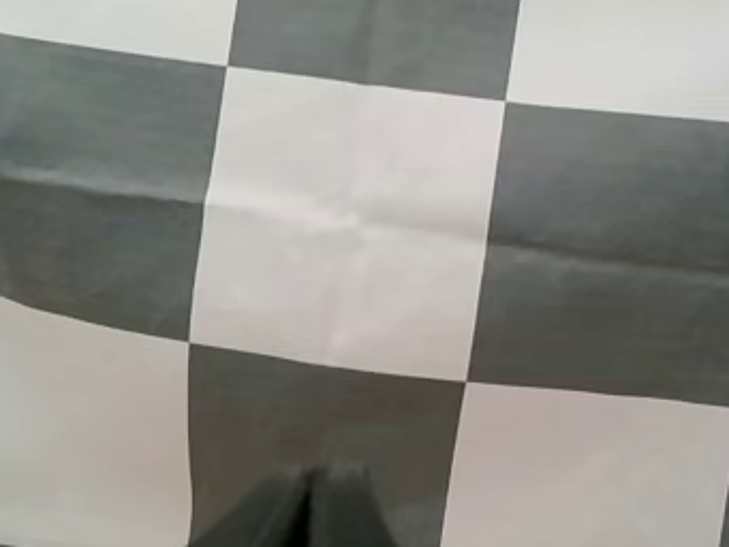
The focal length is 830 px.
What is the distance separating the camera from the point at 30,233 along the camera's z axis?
0.482m

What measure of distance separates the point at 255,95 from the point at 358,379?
0.545ft

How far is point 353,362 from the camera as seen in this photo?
1.521 ft

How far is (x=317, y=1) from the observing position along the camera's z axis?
448 mm

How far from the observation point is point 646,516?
46.3cm

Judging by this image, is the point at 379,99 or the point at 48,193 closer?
the point at 379,99

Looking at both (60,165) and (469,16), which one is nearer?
(469,16)

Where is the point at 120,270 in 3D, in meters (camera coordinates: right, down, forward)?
(-0.137, -0.002, 0.475)

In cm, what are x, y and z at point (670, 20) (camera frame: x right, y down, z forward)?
(16.2, -13.4, 42.8)

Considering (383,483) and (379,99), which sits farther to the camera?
(383,483)

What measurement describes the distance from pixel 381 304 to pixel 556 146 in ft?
0.417

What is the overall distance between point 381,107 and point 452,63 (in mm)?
45

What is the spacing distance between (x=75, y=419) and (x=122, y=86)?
0.649ft

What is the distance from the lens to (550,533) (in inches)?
18.63

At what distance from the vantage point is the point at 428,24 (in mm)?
442

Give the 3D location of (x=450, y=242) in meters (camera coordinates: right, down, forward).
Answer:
(0.047, -0.017, 0.447)

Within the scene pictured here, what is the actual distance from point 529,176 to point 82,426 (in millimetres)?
299

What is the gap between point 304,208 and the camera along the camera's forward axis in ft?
1.491

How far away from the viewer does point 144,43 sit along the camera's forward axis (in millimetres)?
459

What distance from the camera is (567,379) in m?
0.455

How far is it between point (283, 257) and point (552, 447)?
0.185 m
